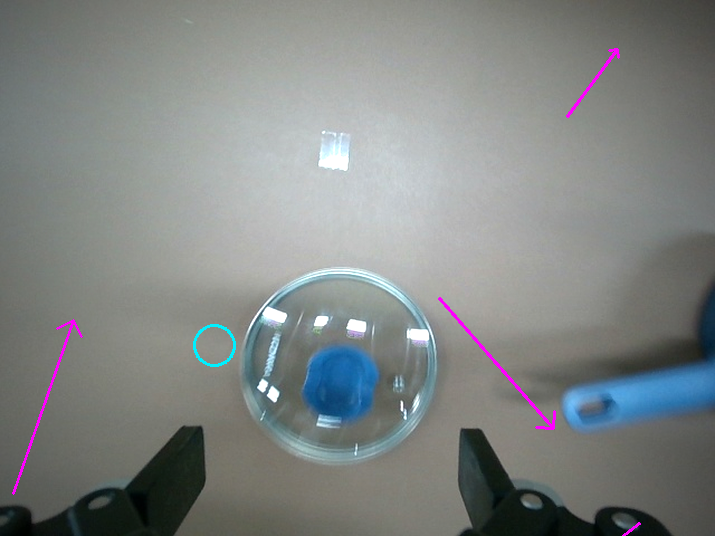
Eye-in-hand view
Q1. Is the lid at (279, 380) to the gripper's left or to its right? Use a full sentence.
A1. Measured against the claw, the lid at (279, 380) lies left.

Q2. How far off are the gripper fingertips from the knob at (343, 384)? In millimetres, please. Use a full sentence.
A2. Measured at the fingertips, my distance to the knob at (343, 384) is 169 mm.

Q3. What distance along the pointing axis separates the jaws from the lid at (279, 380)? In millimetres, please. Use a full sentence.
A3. Looking down the gripper's axis, the fingertips are behind the lid at (279, 380) by 215 mm.

